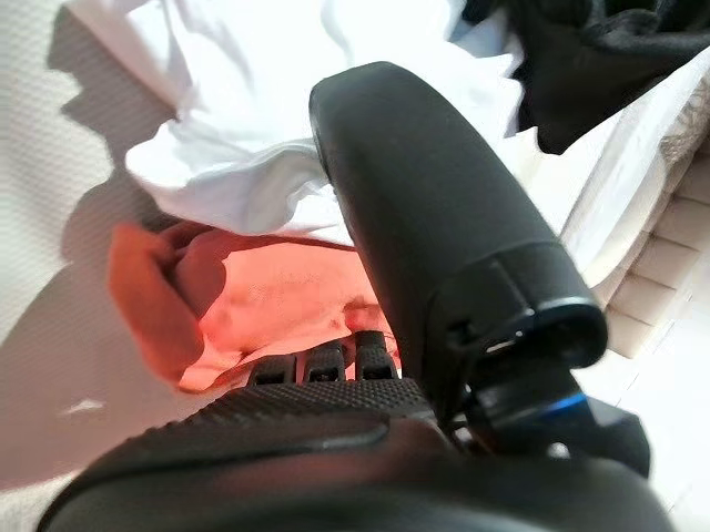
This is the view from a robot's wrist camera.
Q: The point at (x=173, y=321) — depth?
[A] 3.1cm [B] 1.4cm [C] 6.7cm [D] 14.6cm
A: D
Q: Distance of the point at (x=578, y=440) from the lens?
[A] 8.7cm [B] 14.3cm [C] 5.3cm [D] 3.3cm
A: C
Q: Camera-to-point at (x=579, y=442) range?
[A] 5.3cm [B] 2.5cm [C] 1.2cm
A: A
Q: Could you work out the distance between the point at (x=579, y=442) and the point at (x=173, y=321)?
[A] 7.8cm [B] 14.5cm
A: B
